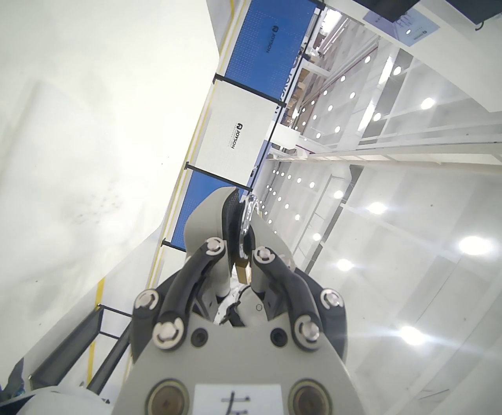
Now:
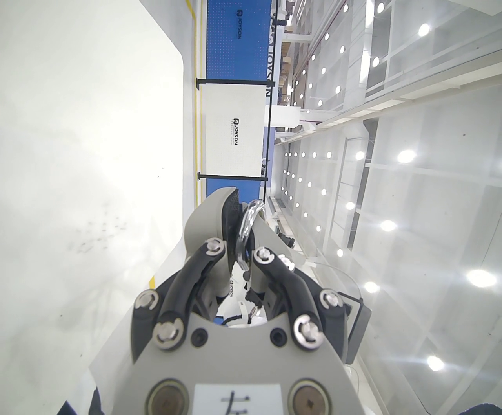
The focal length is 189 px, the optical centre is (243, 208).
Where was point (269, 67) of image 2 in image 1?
[284, 88]
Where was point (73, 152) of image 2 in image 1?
[104, 125]
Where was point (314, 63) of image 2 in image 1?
[324, 98]
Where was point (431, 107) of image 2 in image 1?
[411, 172]
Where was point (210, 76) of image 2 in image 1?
[229, 76]
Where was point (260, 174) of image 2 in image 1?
[246, 183]
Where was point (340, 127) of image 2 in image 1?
[328, 164]
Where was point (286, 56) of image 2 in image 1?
[301, 82]
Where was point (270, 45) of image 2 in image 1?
[293, 68]
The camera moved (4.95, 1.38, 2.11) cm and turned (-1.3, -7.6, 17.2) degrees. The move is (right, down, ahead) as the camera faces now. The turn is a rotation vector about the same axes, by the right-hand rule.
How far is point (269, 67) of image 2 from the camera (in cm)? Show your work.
Match in image 1: (284, 88)
Lens distortion: small
Without the rotation = (284, 88) rotated by (1.3, 7.6, -17.2) degrees = (271, 68)
Shift in x = 271 - 269 = 2 px, too small to triangulate
Depth by eye ≈ 278.0 cm
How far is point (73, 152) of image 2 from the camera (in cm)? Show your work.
Match in image 1: (104, 125)
Lens distortion: too large to triangulate
Depth by eye ≈ 22.7 cm
